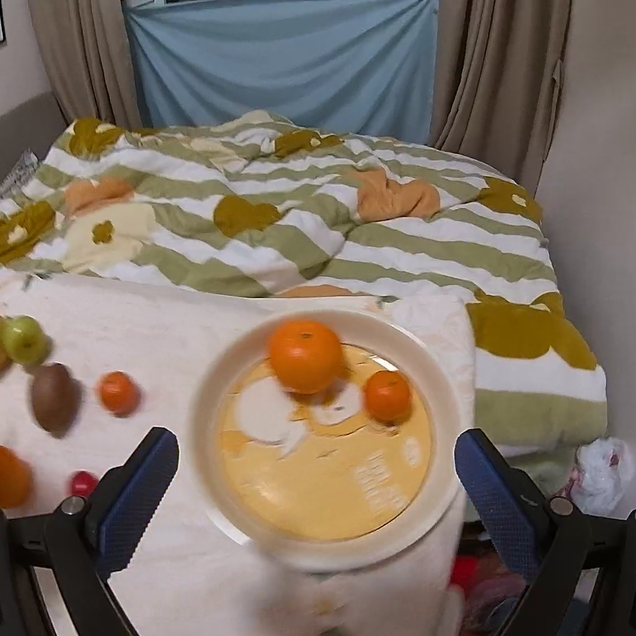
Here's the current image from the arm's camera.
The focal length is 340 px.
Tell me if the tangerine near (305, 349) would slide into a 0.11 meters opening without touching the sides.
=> Yep
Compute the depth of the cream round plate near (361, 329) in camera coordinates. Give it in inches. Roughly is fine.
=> 11 inches
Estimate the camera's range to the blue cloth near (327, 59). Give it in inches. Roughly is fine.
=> 40 inches
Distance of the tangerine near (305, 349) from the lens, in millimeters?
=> 242 millimeters
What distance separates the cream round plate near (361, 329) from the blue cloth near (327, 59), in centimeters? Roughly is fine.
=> 132 centimeters
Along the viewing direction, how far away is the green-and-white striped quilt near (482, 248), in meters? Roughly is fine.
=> 0.66 meters
